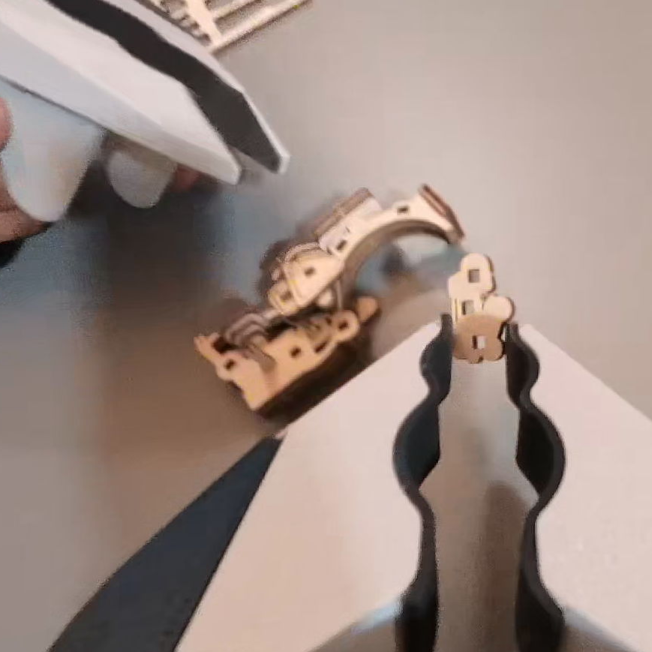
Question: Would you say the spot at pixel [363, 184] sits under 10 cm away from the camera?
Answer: No

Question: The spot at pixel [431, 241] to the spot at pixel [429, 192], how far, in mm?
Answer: 22 mm

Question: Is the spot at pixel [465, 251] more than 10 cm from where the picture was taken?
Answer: Yes

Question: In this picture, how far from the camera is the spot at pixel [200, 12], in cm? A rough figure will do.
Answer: 32 cm

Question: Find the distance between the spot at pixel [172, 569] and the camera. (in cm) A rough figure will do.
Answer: 8 cm

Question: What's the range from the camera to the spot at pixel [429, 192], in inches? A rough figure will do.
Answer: 7 in

